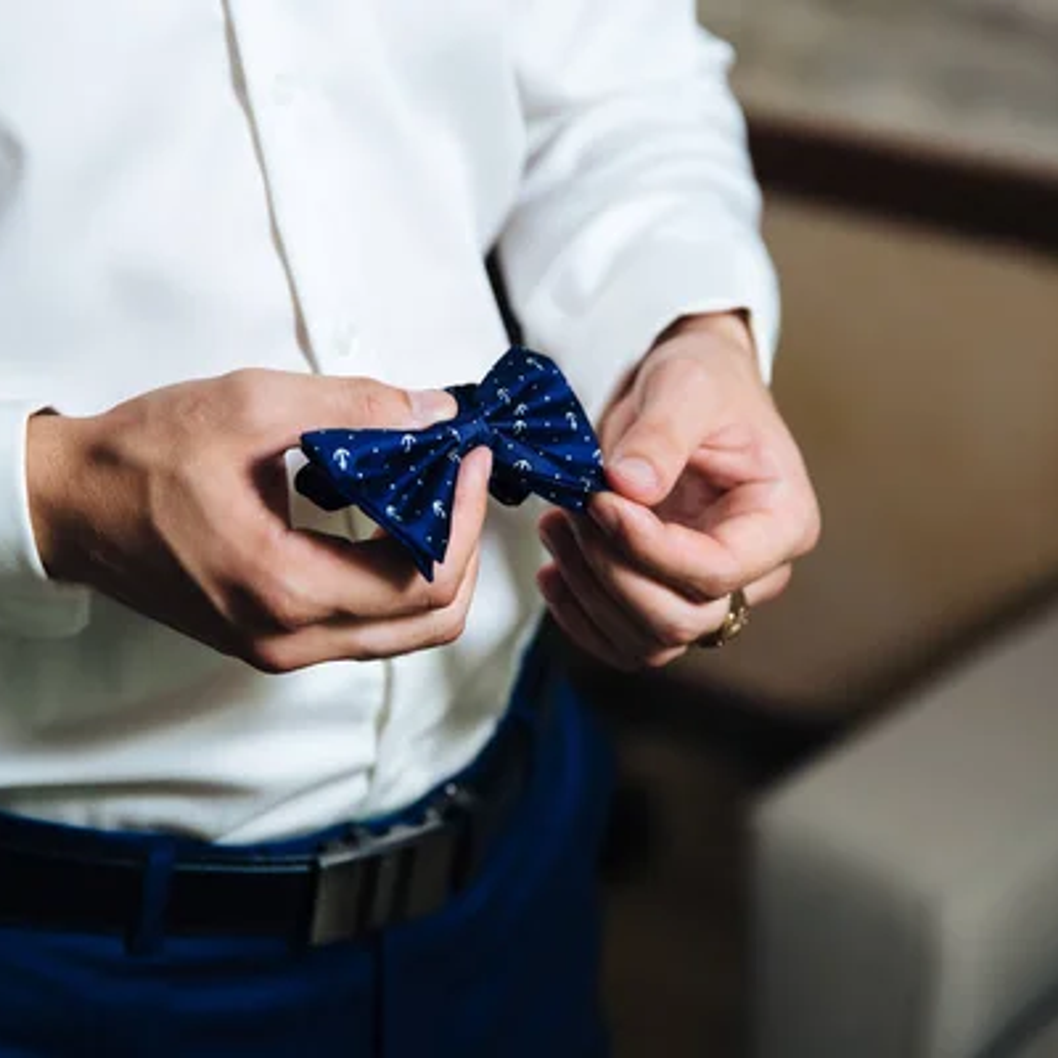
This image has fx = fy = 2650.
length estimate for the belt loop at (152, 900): 45 mm.
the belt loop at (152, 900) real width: 12 mm.
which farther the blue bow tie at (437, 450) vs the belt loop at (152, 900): The belt loop.
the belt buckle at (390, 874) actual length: 83 mm.
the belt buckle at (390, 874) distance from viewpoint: 1081 mm.
